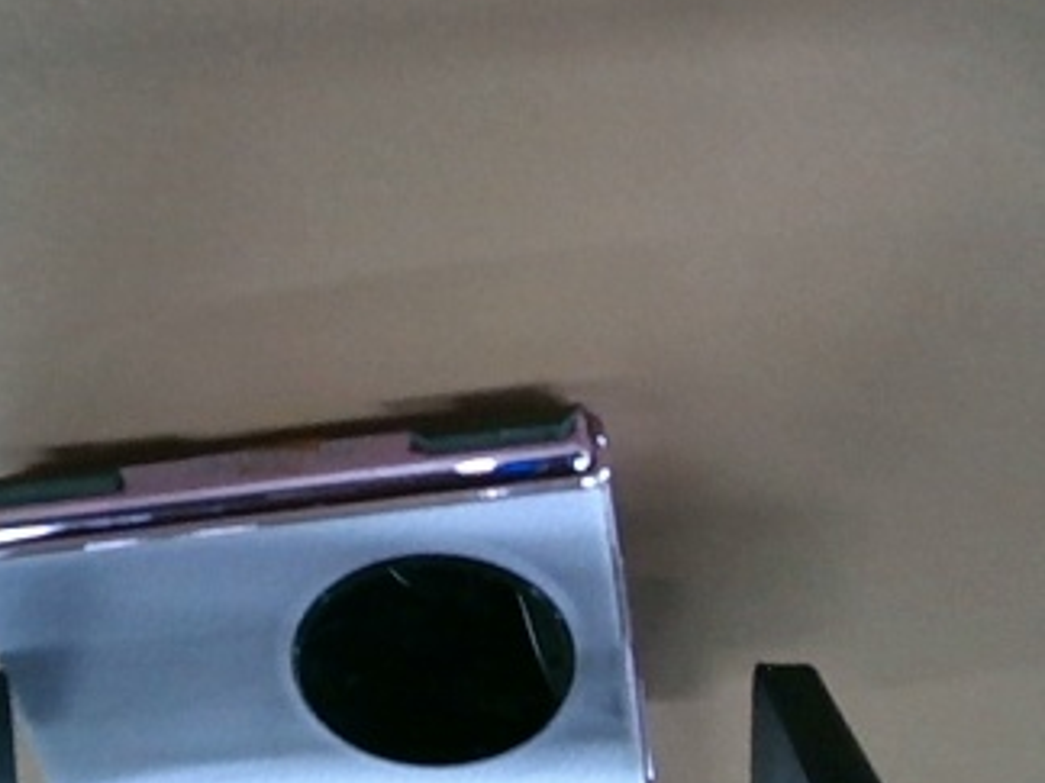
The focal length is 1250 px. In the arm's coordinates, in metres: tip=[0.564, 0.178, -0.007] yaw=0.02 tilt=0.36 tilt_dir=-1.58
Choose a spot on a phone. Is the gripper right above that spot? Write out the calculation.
Phone: at (317, 665)
Where the gripper would land: (389, 692)
Gap right in the image ≈ -0.007 m
Gap up in the image ≈ 0.017 m
Image right, in the arm's axes = (cos(yaw), sin(yaw)) = (cos(0.02), sin(0.02)) = (1.000, 0.020)
Image up, in the arm's axes = (-sin(yaw), cos(yaw)) = (-0.020, 1.000)
Move = gap right × image right + gap up × image up = -0.007 × (1.000, 0.020) + 0.017 × (-0.020, 1.000) = (-0.007, 0.017) m
Goal = tip + move = (0.564, 0.178) + (-0.007, 0.017) = (0.557, 0.195) m
Distance to move = √((-0.007)² + 0.017²) = 0.018 m
Lined up (within 0.02 m)? 0.018 < 0.02, so yes
